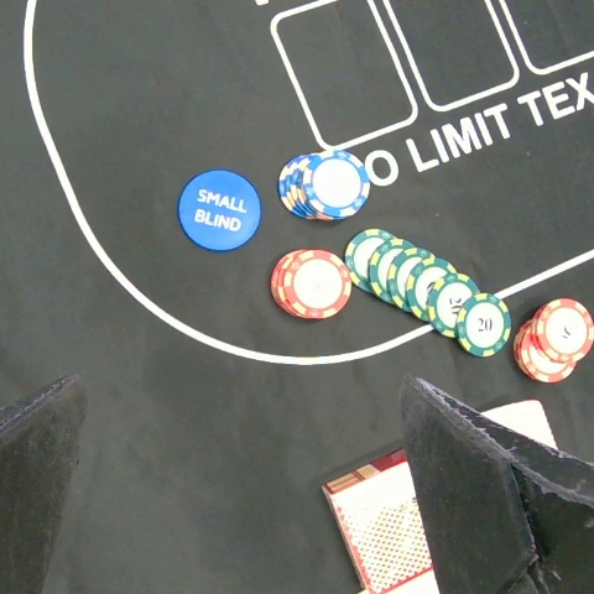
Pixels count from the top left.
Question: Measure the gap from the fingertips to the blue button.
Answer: about 186 mm

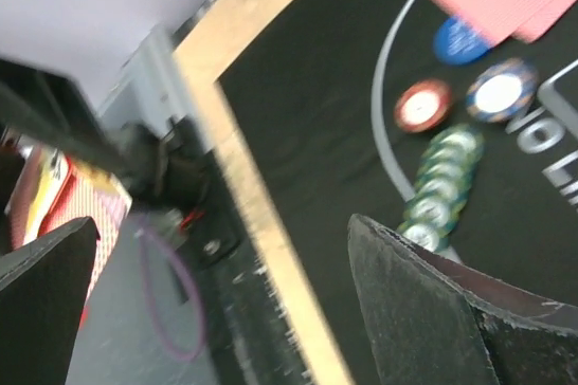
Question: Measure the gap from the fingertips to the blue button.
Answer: about 342 mm

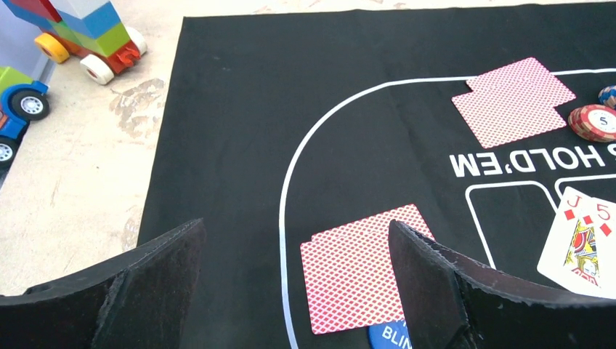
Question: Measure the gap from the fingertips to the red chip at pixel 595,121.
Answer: about 304 mm

